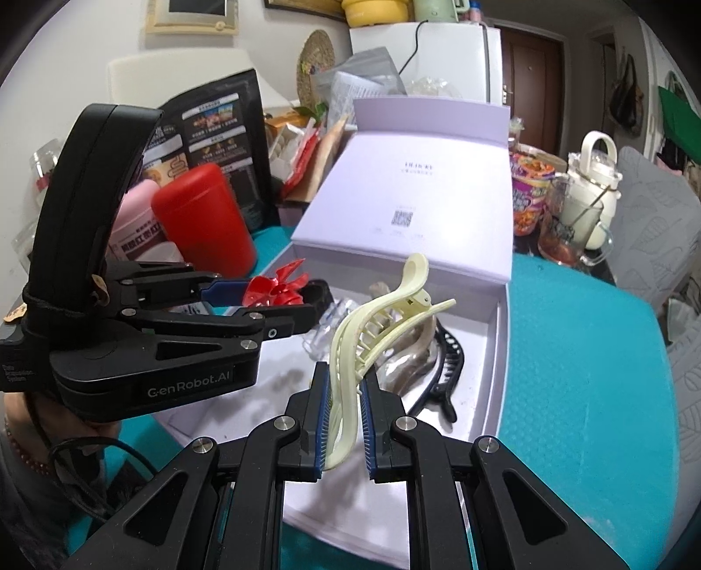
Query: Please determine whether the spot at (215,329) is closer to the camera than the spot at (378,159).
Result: yes
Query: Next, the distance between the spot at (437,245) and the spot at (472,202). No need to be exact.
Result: approx. 70 mm
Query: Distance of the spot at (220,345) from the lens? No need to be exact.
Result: approx. 94 mm
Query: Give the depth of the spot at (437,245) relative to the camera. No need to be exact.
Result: approx. 231 mm
